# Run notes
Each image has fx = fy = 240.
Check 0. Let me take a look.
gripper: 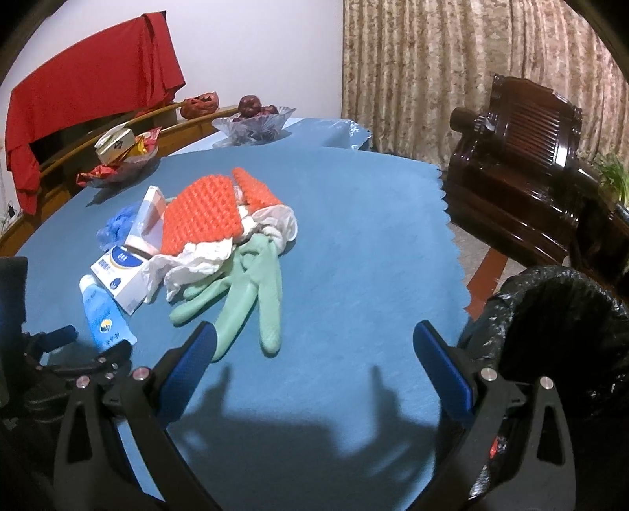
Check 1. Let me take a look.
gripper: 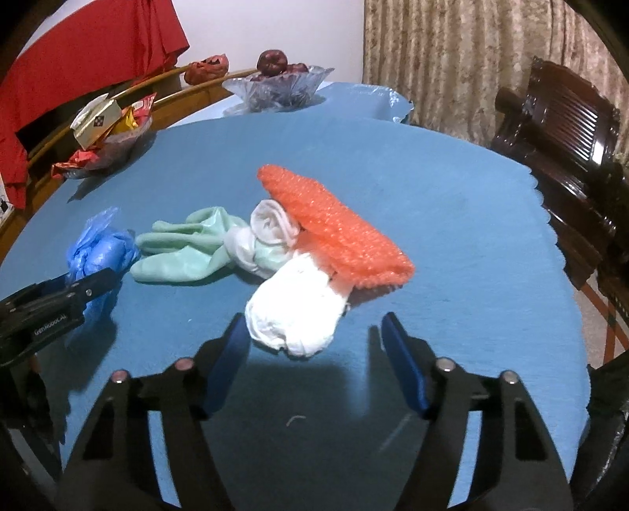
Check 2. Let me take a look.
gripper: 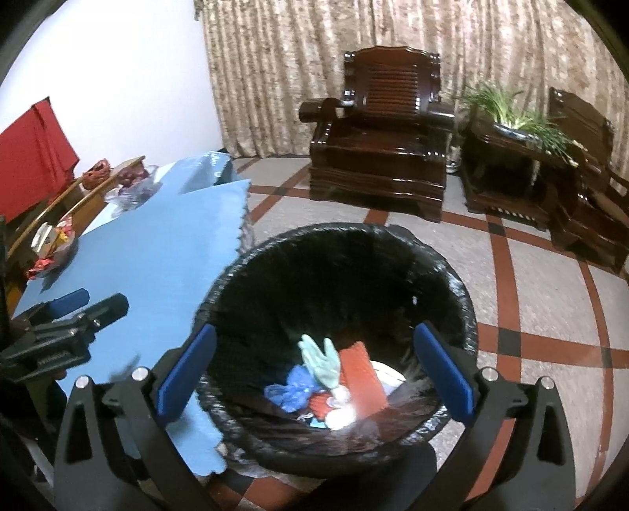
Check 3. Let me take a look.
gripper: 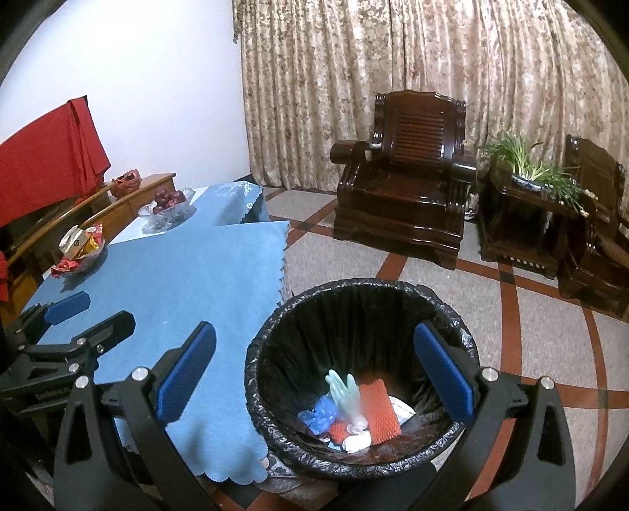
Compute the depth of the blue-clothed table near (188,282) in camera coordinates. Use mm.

524mm

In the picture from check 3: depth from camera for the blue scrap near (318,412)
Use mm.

389mm

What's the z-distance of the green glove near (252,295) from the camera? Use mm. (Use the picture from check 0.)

192mm

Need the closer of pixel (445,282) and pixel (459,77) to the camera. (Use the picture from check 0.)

pixel (445,282)

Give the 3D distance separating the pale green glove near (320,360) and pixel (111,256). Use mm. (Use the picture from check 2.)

596mm

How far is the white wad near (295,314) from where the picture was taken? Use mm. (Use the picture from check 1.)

112mm

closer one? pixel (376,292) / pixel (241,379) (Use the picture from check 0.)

pixel (241,379)

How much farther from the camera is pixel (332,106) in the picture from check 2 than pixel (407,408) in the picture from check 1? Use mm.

1132mm

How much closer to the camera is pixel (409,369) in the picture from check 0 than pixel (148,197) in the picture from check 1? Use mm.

106mm

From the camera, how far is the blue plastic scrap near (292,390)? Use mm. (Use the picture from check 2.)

352mm

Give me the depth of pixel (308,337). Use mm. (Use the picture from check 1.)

111mm

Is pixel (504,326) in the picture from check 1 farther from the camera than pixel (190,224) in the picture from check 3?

no

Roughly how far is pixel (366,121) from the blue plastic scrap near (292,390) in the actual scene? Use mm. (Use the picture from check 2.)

1698mm

